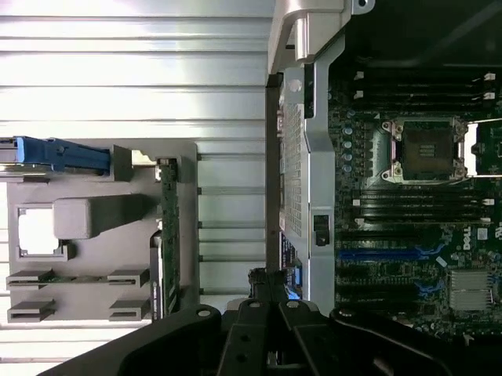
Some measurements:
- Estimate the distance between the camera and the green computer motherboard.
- 0.343 m from the camera.
